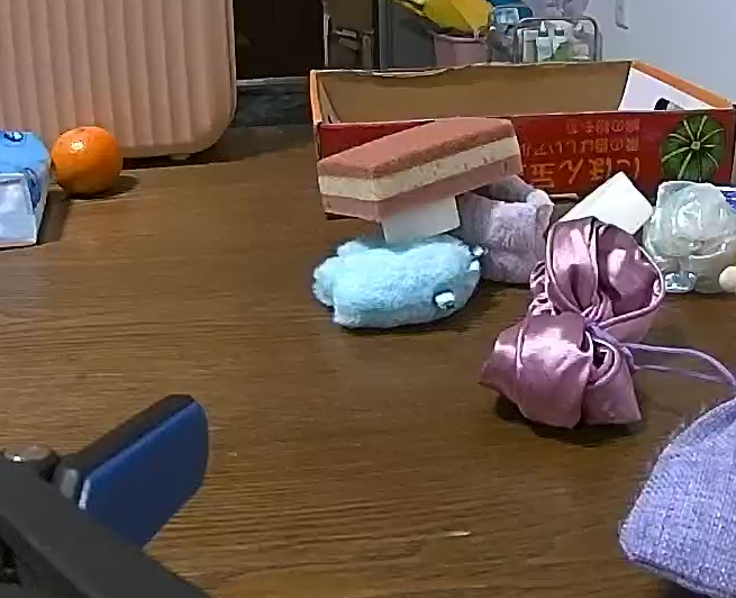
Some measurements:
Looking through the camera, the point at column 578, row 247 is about 38.8 cm away.
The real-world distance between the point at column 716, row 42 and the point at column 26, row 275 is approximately 149.8 cm.
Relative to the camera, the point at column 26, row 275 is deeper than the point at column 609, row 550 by 25.1 cm.
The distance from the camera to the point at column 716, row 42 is 157.7 cm.
